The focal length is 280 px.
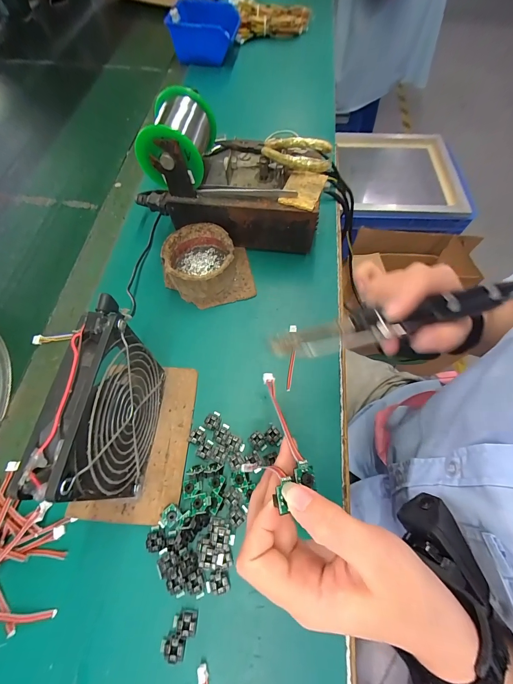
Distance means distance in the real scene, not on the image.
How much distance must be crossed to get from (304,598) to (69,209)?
1.739 ft

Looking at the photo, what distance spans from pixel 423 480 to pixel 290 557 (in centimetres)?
16.5

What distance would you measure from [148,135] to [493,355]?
1.249 ft

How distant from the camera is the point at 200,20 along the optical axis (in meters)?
0.688

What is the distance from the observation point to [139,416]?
24.3cm

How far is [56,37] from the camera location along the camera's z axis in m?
0.854

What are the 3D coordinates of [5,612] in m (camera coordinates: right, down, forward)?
(-0.197, 0.213, 0.223)

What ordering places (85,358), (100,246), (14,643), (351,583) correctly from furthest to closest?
(100,246)
(14,643)
(85,358)
(351,583)

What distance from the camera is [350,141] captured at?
1.067 m

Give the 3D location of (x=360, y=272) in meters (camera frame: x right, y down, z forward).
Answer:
(0.093, -0.061, 0.252)

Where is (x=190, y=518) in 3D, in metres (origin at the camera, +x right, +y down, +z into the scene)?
(-0.057, 0.152, 0.244)

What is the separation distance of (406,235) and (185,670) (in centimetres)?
102.2

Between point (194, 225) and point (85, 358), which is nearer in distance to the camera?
point (85, 358)

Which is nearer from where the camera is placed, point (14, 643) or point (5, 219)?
point (14, 643)

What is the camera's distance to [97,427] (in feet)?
0.608

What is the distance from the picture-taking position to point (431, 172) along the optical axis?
1022 millimetres

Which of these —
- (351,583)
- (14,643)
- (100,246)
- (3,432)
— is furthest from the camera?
(100,246)

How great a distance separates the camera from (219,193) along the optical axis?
0.326 metres

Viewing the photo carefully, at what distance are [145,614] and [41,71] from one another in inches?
40.44

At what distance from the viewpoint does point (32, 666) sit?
0.213m

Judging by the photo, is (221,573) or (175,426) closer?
(221,573)

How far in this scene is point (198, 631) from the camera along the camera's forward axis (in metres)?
0.219

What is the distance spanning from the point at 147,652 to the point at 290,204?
1.389 ft
